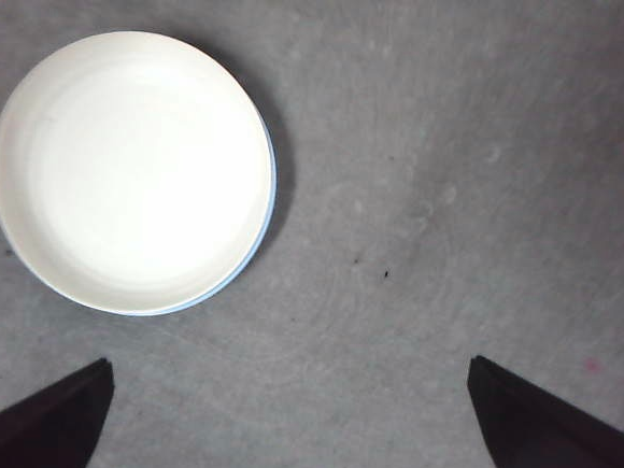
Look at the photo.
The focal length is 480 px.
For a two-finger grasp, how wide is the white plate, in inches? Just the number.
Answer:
8.5
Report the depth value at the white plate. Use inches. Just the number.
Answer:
14.7
